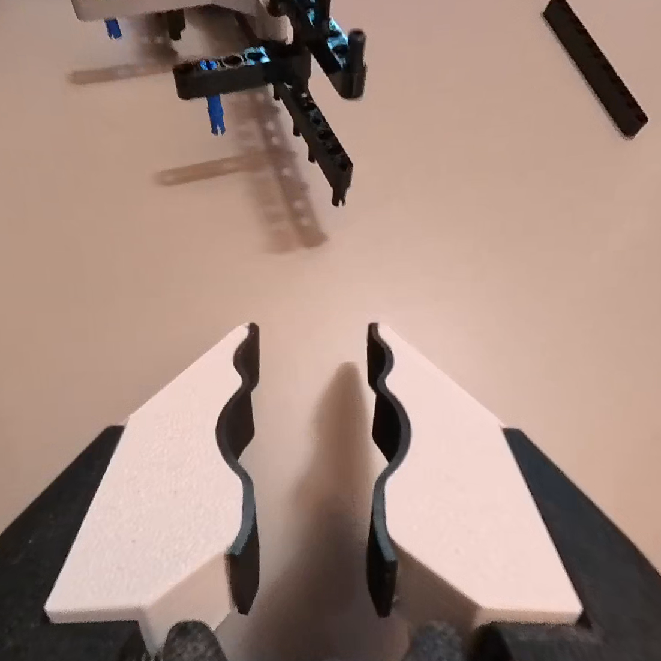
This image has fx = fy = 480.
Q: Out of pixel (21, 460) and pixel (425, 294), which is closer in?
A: pixel (21, 460)
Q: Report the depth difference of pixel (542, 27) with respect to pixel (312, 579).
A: around 12.8cm
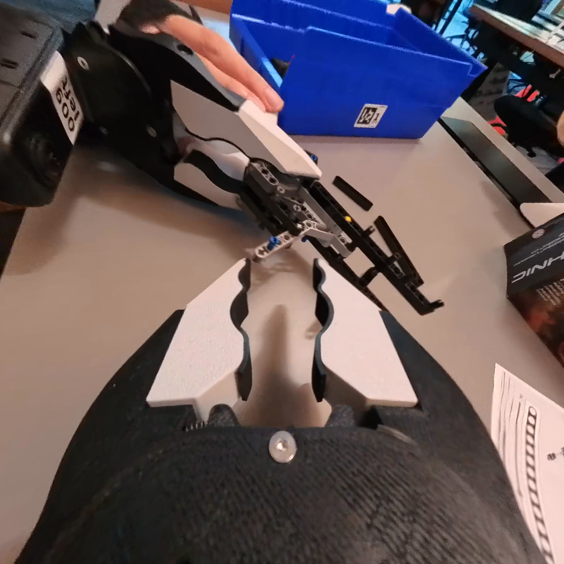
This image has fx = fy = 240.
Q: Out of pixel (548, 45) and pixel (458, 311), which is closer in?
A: pixel (458, 311)
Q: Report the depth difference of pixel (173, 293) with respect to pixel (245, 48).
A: around -14.2cm
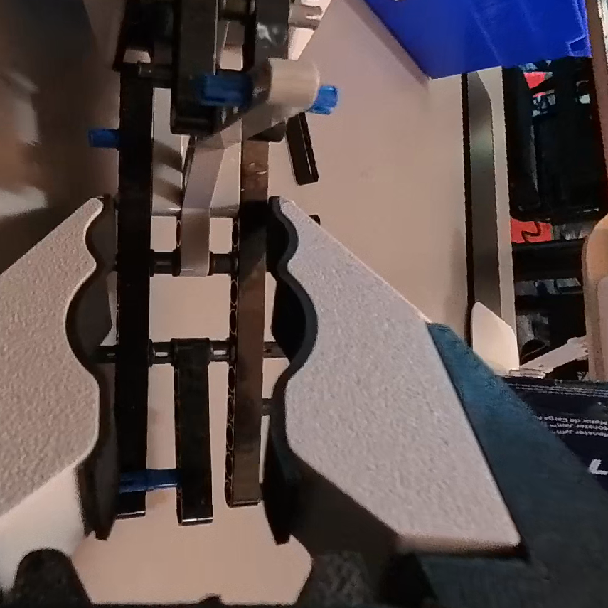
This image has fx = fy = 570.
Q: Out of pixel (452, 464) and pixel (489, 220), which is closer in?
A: pixel (452, 464)
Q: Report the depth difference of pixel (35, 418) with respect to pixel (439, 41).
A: around -33.1cm
